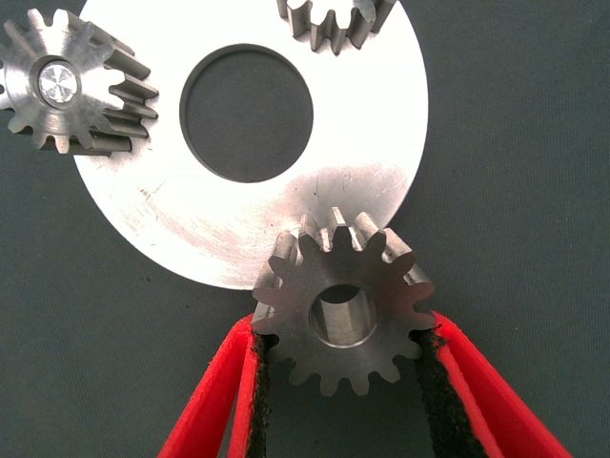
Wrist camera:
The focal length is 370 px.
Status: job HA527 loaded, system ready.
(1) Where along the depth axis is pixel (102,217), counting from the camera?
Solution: 14.9 cm
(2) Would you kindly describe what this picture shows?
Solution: A gripper with red and black fingers holds a metal gear over a round silver plate with a central hole, with two more gears on the plate and a dark surface beneath.
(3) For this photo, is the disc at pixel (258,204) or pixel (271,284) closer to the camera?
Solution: Pixel (271,284)
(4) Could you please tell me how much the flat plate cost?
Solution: Sorry, I can't tell its price.
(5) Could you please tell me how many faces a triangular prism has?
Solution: Five faces.
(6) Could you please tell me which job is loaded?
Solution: Job HA527.
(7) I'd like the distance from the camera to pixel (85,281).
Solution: 15.4 cm
